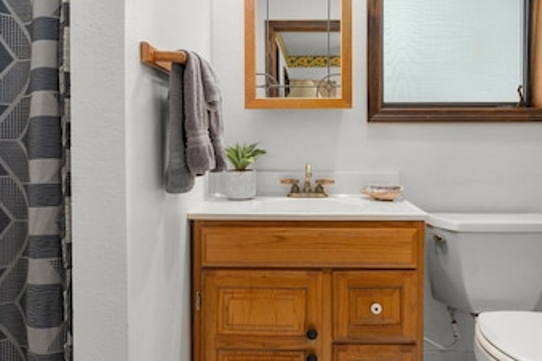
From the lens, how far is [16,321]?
4.10 feet

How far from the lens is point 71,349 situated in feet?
3.95

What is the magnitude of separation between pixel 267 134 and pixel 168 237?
0.84m

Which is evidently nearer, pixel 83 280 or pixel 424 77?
pixel 83 280

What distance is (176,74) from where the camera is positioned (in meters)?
1.32

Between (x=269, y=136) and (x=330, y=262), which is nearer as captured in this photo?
(x=330, y=262)

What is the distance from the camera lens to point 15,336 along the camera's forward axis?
49.2 inches

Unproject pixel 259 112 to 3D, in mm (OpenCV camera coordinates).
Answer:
(-44, -326, 2084)

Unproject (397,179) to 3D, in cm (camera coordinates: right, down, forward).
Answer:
(60, -1, 204)

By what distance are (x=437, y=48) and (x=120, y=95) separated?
1587 mm

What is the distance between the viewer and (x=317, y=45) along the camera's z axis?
2.00 meters

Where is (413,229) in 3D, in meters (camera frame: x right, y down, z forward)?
(0.52, 0.17, 1.59)

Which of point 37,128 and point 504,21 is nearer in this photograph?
point 37,128

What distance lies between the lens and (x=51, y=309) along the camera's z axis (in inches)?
46.6

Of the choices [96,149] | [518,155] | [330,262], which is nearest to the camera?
[96,149]

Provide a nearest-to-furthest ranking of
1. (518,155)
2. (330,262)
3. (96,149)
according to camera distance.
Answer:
(96,149) → (330,262) → (518,155)

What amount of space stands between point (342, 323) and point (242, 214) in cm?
53

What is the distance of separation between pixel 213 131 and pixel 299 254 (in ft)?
1.77

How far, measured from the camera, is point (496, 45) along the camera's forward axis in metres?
2.04

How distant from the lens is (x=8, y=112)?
1.19m

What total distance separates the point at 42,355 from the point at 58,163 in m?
0.47

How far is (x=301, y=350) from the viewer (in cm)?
165

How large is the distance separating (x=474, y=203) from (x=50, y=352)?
1.74 meters
